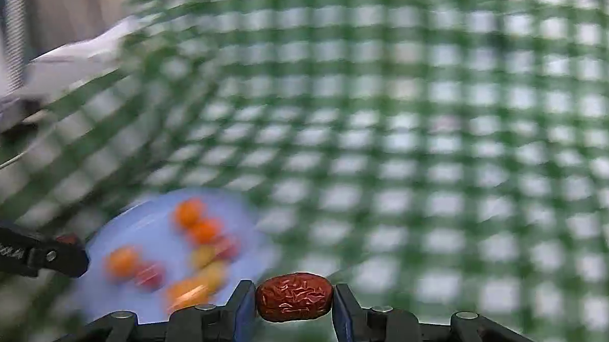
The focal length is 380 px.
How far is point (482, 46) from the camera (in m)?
0.495
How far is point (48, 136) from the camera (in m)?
0.385
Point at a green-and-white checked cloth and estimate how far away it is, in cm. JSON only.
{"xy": [447, 73], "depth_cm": 52.5}
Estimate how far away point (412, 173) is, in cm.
45.2
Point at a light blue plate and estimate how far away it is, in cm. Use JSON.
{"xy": [145, 227], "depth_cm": 41.8}
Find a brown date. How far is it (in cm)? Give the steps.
Location: (299, 296)
Edge pixels: (292, 273), (296, 320)
Size in pixels = √((296 - 292)² + (320 - 273)²) = 47 px
Real size ≈ 1.8 cm
Depth = focal length · real size / size in pixels = 380 · 1.8 / 47 = 14.6 cm
